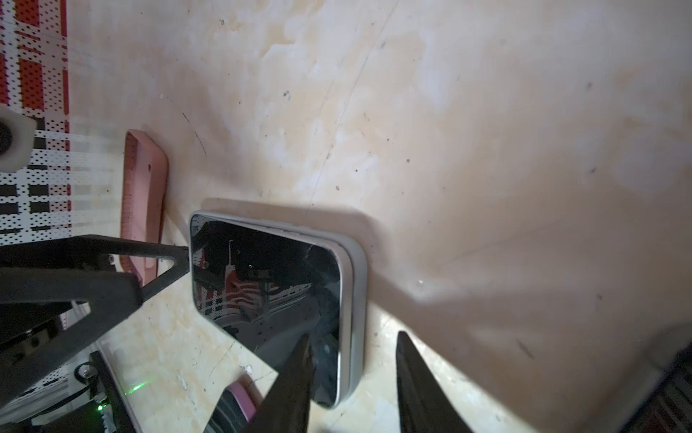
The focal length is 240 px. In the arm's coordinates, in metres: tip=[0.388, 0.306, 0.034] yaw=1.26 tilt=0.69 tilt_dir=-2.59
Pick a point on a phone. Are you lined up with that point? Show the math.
Phone: pixel (279, 278)
Spot straight below the gripper: (369, 329)
Gap right in the image ≈ -0.044 m
Gap up in the image ≈ 0.019 m
Image right, in the arm's axes = (cos(yaw), sin(yaw)) = (cos(1.26), sin(1.26)) = (0.306, 0.952)
Image up, in the arm's axes = (-sin(yaw), cos(yaw)) = (-0.952, 0.306)
Move = gap right × image right + gap up × image up = -0.044 × (0.306, 0.952) + 0.019 × (-0.952, 0.306) = (-0.032, -0.036) m
Goal = tip + move = (0.388, 0.306) + (-0.032, -0.036) = (0.356, 0.270) m
Length of the move = √((-0.032)² + (-0.036)²) = 0.048 m
Lined up (within 0.02 m)? 0.048 ≥ 0.02, so no
